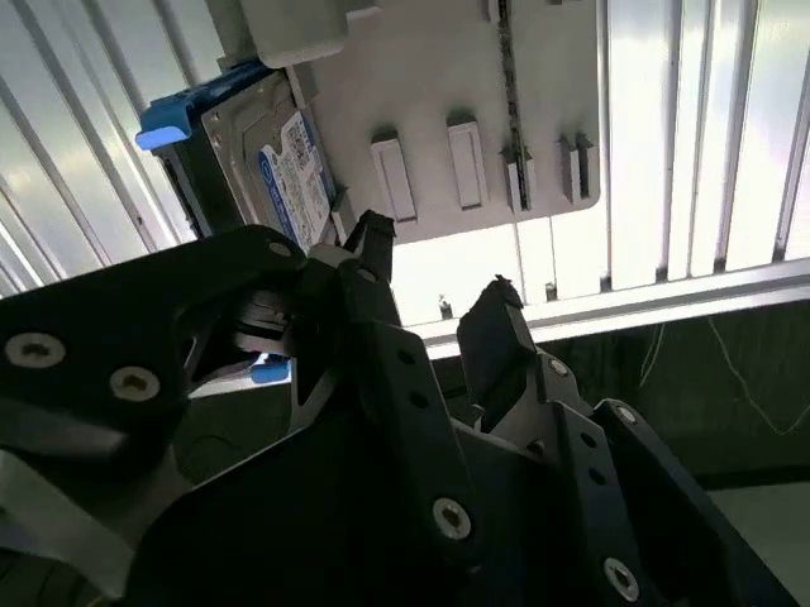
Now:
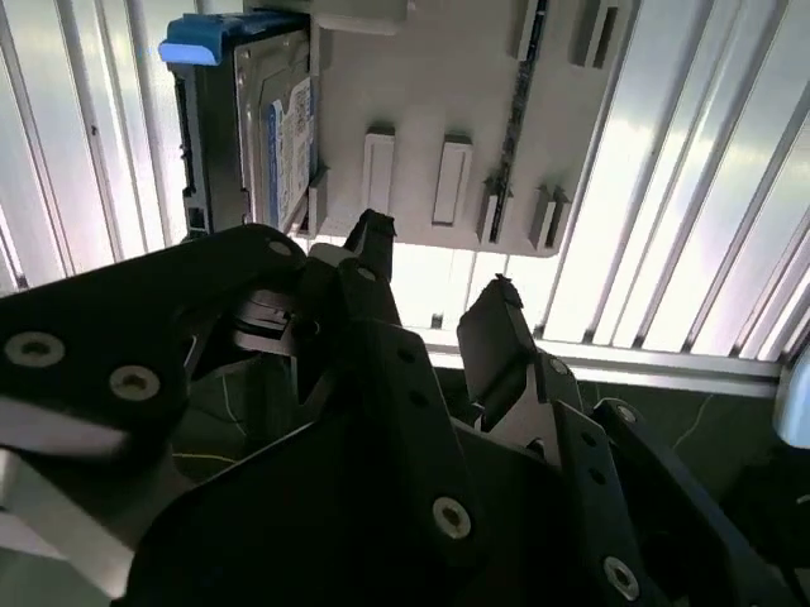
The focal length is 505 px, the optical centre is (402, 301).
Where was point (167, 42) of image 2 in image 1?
[142, 132]
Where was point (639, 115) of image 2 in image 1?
[643, 25]
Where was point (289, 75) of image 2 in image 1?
[272, 118]
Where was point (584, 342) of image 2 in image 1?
[657, 281]
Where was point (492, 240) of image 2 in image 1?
[525, 208]
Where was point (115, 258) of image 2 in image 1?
hidden
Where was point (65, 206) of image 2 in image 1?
hidden
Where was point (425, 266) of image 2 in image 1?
[471, 248]
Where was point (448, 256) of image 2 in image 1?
[489, 234]
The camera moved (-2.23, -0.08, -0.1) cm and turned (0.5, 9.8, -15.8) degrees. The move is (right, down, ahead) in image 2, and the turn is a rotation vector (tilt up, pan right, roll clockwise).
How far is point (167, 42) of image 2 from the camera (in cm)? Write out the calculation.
Match in image 1: (142, 132)
Lens distortion: small
Corrected for the turn = (142, 132) rotated by (-0.5, -9.8, 15.8) degrees = (88, 37)
Parallax in x = 88 - 167 = -79 px
Pixels from centre = 88 - 402 = -314 px
Depth = (focal length * move right - pixels from centre * move ahead) / parallax = (505 * (-2.23) - (-314) * (-0.1)) / (-79) = (-1126.15 - 31.4) / (-79) = -1157.55 / (-79) = 14.7 cm
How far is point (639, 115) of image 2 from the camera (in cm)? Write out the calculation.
Match in image 1: (643, 25)
Lens distortion: small
Corrected for the turn = (643, 25) rotated by (-0.5, -9.8, 15.8) degrees = (603, 109)
Parallax in x = 603 - 639 = -36 px
Pixels from centre = 603 - 402 = 201 px
Depth = (focal length * move right - pixels from centre * move ahead) / parallax = (505 * (-2.23) - 201 * (-0.1)) / (-36) = (-1126.15 - (-20.1)) / (-36) = -1106.05 / (-36) = 30.7 cm
